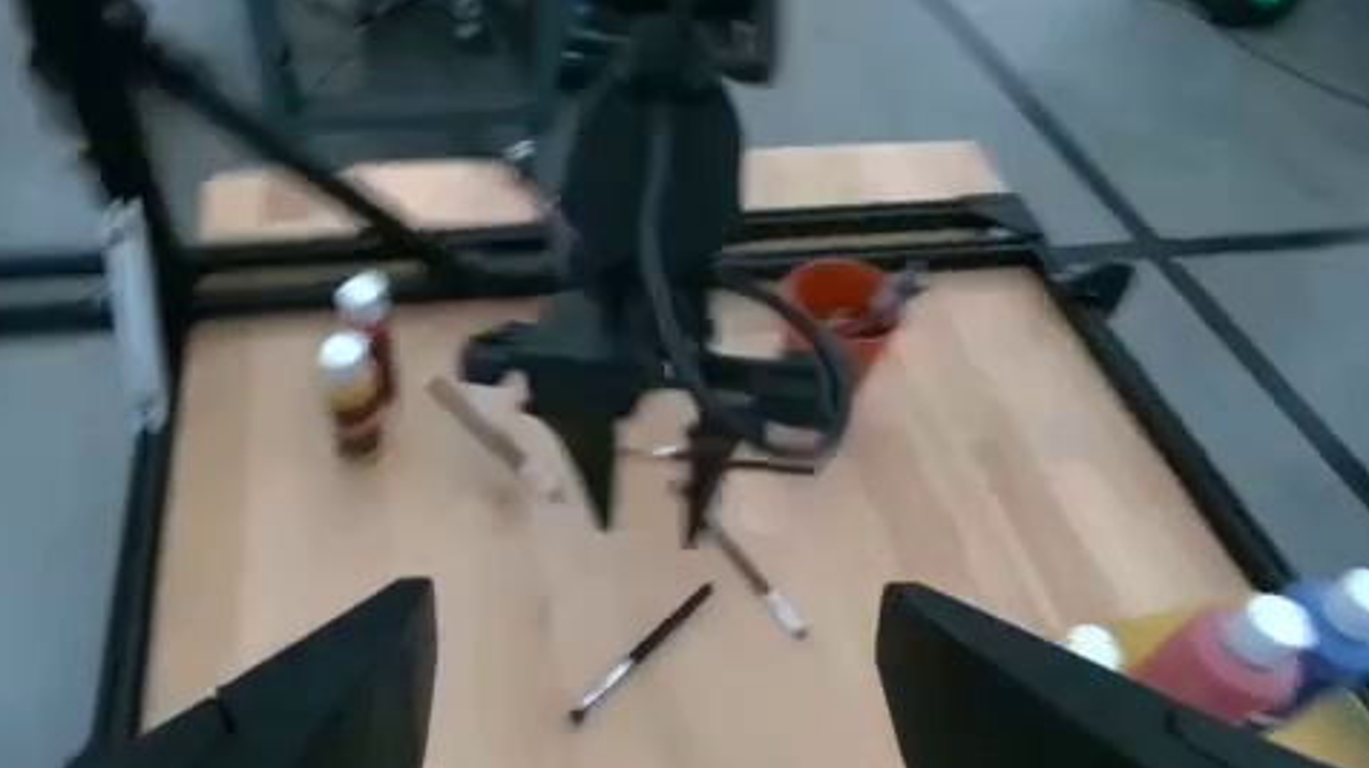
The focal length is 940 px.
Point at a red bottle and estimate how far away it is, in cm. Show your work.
Position in the image: (1220, 668)
Edges: (1207, 614), (1250, 714)
Span in the image = sqrt((1250 - 1207)^2 + (714 - 614)^2) = 109 px
True span ≈ 4.9 cm
Distance from the camera = focal length * true span / span in the image = 940 * 4.9 / 109 = 42.3 cm
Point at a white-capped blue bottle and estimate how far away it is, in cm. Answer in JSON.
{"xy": [1361, 608], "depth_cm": 43.1}
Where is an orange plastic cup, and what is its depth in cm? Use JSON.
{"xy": [835, 283], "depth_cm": 65.3}
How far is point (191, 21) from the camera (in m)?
2.46
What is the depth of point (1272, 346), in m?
2.07
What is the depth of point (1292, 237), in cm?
233.6
